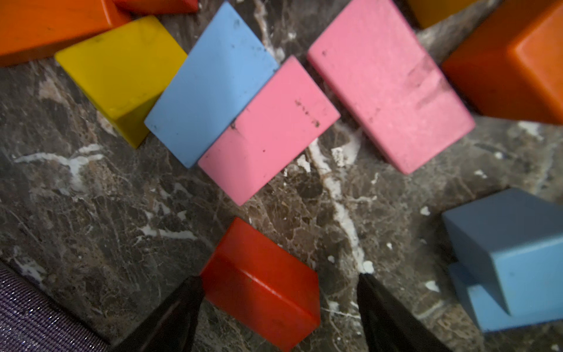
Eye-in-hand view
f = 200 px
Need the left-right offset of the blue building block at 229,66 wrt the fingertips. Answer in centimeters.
Roughly 1.8 centimeters to the left for the blue building block at 229,66.
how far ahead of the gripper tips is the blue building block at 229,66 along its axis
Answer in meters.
Estimated 0.023 meters.
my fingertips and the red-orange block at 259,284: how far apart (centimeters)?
Something like 1.1 centimeters.
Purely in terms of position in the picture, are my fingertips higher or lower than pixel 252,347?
The fingertips are higher in the picture.
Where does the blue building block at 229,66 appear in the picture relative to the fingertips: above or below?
The blue building block at 229,66 appears above the fingertips in the picture.
